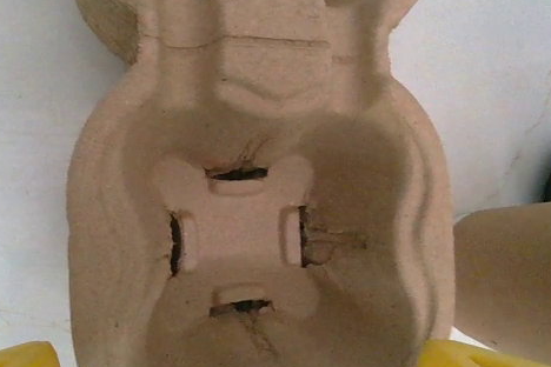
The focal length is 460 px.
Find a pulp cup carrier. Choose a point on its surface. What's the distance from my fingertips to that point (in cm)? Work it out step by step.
Where the fingertips would meet: pixel (238, 365), depth ≈ 9.4 cm
Pulp cup carrier: pixel (253, 266), depth ≈ 16.0 cm
Forward = object depth - fingertip depth = 16.0 - 9.4 = 6.6 cm
Right of the fingertips ≈ 0.7 cm
Down from the fingertips ≈ -1.0 cm
Total distance = √(forward² + right² + down²) = √(6.6² + 0.7² + (-1.0)²) = 6.7 cm
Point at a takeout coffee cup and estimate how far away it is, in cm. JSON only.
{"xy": [524, 278], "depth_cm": 17.9}
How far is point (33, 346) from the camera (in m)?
0.088
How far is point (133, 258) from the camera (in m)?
0.111
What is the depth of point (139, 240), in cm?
11.2
